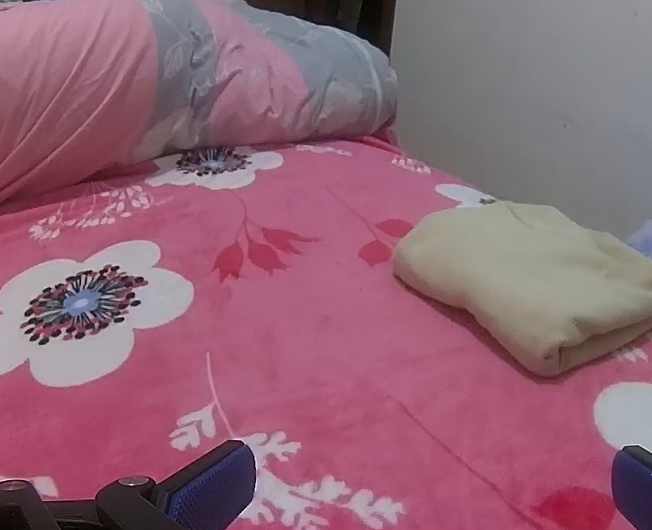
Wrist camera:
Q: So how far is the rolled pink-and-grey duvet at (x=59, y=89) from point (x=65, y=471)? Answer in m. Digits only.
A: 0.540
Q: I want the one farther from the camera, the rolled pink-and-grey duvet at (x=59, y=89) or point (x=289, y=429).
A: rolled pink-and-grey duvet at (x=59, y=89)
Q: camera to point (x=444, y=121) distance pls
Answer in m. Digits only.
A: 1.851
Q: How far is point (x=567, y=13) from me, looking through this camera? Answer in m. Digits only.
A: 1.321
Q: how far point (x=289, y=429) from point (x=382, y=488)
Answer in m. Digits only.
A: 0.083
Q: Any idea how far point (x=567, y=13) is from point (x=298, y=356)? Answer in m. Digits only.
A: 1.350
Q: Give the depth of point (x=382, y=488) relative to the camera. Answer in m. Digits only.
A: 0.322
